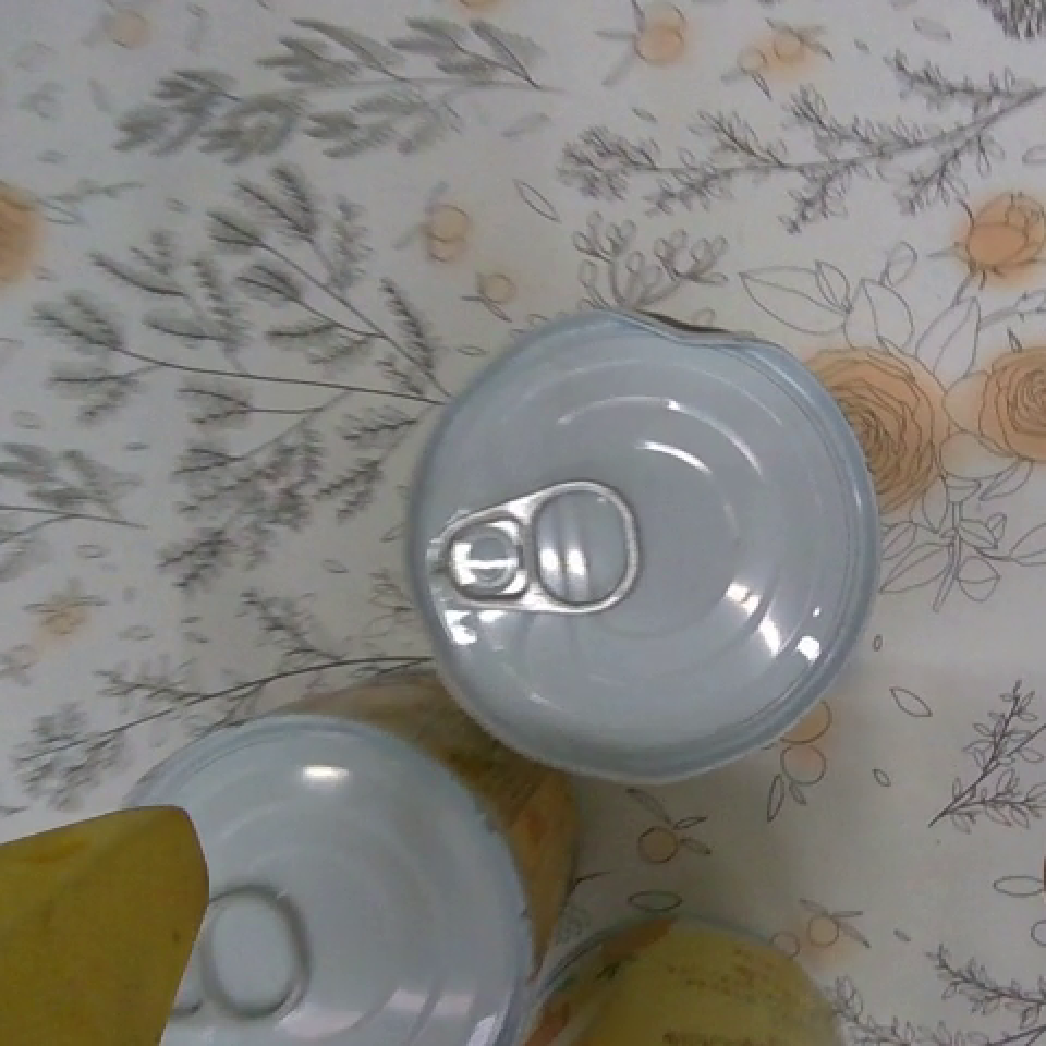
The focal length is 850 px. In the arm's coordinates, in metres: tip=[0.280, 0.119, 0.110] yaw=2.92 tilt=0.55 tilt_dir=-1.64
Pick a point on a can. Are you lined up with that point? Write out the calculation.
Can: at (670, 979)
Going straight down, the gripper lands at: (647, 778)
Error right in the image ≈ 0.001 m
Error up in the image ≈ -0.043 m
Image right, in the arm's axes = (cos(yaw), sin(yaw)) = (cos(2.92), sin(2.92)) = (-0.976, 0.220)
Image up, in the arm's axes = (-sin(yaw), cos(yaw)) = (-0.220, -0.976)
Move = error right · image right + error up · image up = 0.001 · (-0.976, 0.220) + (-0.043) · (-0.220, -0.976) = (0.008, 0.042) m
New position = tip + move = (0.280, 0.119) + (0.008, 0.042) = (0.288, 0.161) m
Length of the move = √(0.008² + 0.042²) = 0.043 m
Lined up (within 0.02 m)? 0.043 ≥ 0.02, so no
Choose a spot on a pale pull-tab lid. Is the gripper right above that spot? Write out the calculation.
Pale pull-tab lid: at (554, 550)
Going straight down, the gripper lands at: (647, 778)
Error right in the image ≈ -0.013 m
Error up in the image ≈ 0.036 m
Image right, in the arm's axes = (cos(yaw), sin(yaw)) = (cos(2.92), sin(2.92)) = (-0.976, 0.220)
Image up, in the arm's axes = (-sin(yaw), cos(yaw)) = (-0.220, -0.976)
Move = error right · image right + error up · image up = -0.013 · (-0.976, 0.220) + 0.036 · (-0.220, -0.976) = (0.005, -0.038) m
New position = tip + move = (0.280, 0.119) + (0.005, -0.038) = (0.285, 0.081) m
Length of the move = √(0.005² + (-0.038)²) = 0.038 m
Lined up (within 0.02 m)? 0.038 ≥ 0.02, so no
